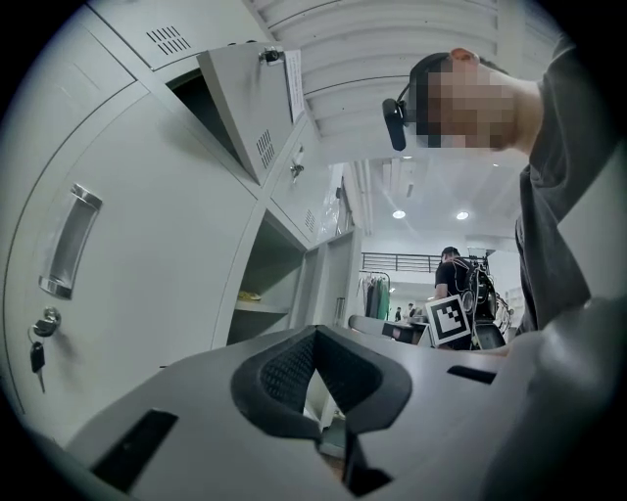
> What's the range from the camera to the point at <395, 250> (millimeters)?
5504 mm or so.
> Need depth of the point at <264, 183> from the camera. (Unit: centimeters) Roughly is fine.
30 cm, roughly.
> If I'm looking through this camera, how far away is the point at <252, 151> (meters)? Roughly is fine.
Estimated at 0.23 m.
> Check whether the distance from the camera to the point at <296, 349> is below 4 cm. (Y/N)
N
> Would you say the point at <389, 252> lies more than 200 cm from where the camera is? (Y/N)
Y
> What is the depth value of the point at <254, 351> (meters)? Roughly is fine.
Estimated at 0.07 m.
